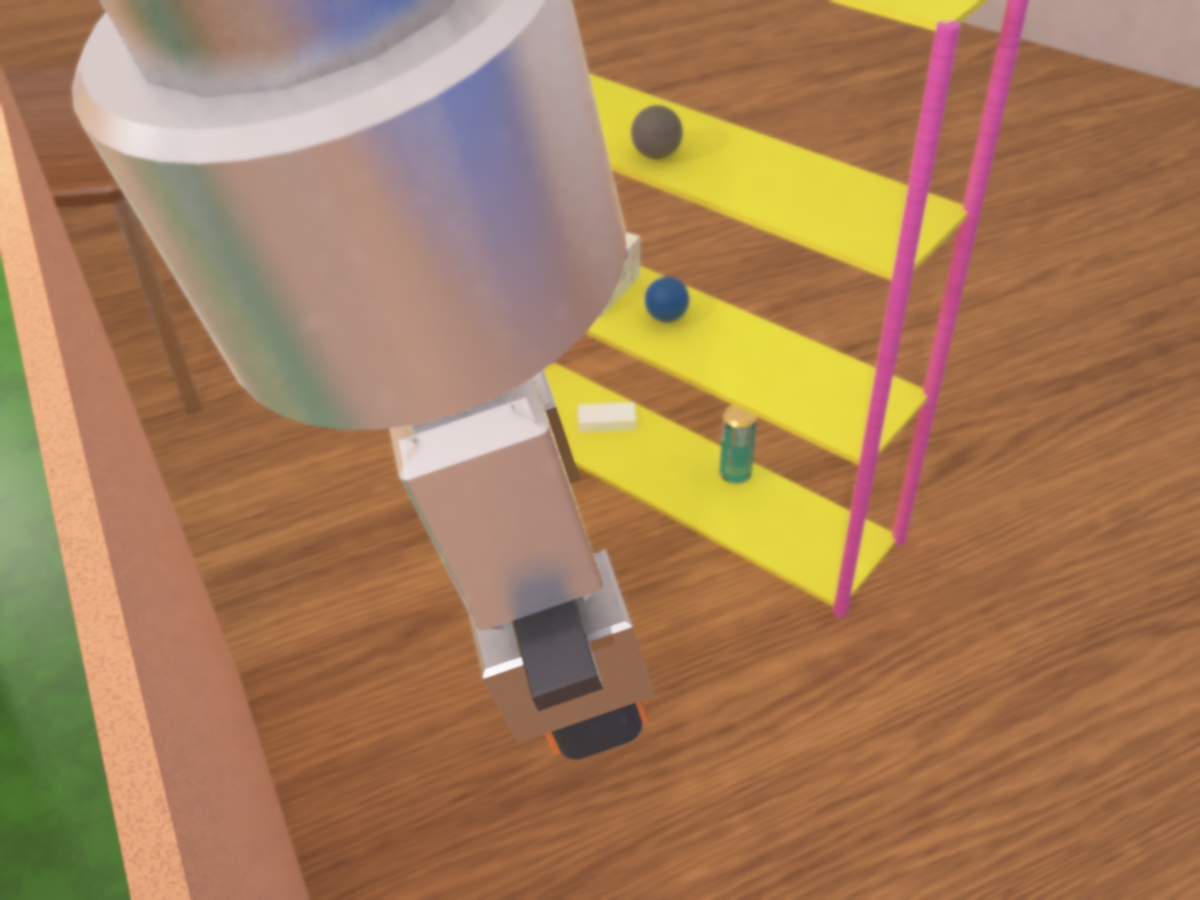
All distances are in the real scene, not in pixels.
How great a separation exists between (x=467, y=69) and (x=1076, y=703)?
5.496 ft

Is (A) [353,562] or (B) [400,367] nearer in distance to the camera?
(B) [400,367]

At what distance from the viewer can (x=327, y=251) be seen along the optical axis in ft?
0.537

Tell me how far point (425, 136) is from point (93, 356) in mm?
891

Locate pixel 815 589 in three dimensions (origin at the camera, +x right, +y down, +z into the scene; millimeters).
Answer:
(319, 207, 1782)

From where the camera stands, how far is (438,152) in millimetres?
158

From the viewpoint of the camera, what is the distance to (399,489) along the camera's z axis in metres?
1.964

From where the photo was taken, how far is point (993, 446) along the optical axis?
78.94 inches

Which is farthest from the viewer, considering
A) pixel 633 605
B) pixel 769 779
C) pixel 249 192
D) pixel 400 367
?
pixel 633 605

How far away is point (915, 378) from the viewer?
213.4 centimetres

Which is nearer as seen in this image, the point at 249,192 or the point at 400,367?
the point at 249,192

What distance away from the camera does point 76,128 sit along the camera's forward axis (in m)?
1.917

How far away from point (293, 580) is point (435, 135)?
68.81 inches

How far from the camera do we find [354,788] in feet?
5.156

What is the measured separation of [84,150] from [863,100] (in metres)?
1.781

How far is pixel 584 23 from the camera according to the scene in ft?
10.503

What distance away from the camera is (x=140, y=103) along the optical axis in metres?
0.162

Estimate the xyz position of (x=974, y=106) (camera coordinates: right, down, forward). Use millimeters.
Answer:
(882, -809, 2832)

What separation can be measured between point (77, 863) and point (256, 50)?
1.945 ft

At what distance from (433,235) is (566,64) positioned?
0.032 meters

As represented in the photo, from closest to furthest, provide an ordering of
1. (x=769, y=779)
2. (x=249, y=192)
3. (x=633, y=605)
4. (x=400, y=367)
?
(x=249, y=192)
(x=400, y=367)
(x=769, y=779)
(x=633, y=605)

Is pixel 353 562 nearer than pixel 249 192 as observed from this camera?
No

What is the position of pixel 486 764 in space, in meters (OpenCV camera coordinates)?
(-0.150, 0.417, 1.593)
